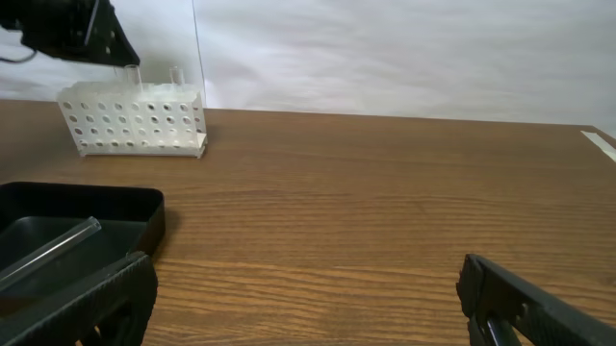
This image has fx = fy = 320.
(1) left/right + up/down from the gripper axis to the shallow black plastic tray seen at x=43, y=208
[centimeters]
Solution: It's 29.3 cm left and 12.0 cm down.
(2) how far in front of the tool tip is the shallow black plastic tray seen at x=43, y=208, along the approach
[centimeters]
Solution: About 20.7 cm.
